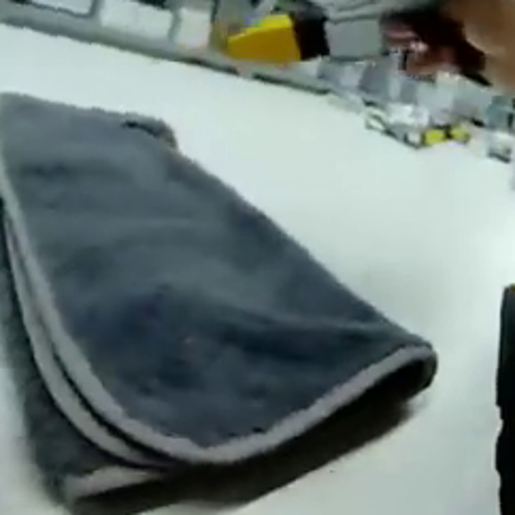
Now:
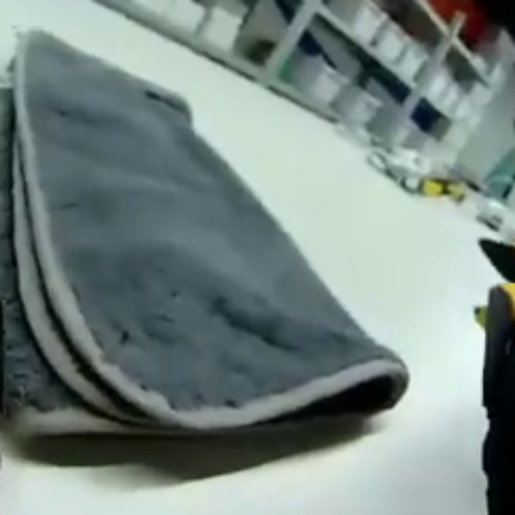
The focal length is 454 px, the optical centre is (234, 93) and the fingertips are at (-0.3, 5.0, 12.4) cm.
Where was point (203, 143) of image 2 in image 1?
[190, 165]
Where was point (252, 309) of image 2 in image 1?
[262, 329]
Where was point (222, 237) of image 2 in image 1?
[222, 260]
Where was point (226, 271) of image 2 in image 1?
[230, 296]
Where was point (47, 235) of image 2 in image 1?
[51, 304]
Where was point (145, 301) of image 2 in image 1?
[154, 347]
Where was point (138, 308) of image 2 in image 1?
[149, 356]
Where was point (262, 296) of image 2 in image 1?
[271, 314]
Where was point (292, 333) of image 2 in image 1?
[307, 343]
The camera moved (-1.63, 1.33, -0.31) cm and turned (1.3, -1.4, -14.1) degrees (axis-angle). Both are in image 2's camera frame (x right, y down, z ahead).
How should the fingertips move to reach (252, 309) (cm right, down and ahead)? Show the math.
In image 1: (262, 329)
Lens distortion: too large to triangulate
Depth by eye ≈ 17.1 cm
Right of the camera ≈ 0.7 cm
Down from the camera ≈ 8.9 cm
From the fingertips = (right, down, depth) - fingertips = (0.7, 8.9, 17.1) - (-0.3, 5.0, 12.4) = (1.0, 3.9, 4.7) cm
Would closing now pinch that exact spot? no
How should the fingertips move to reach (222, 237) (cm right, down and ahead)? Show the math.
In image 1: (222, 260)
Lens distortion: too large to triangulate
Depth by eye ≈ 22.9 cm
Right of the camera ≈ -0.6 cm
Down from the camera ≈ 7.5 cm
From the fingertips = (right, down, depth) - fingertips = (-0.6, 7.5, 22.9) - (-0.3, 5.0, 12.4) = (-0.3, 2.5, 10.5) cm
Would closing now pinch that exact spot? no
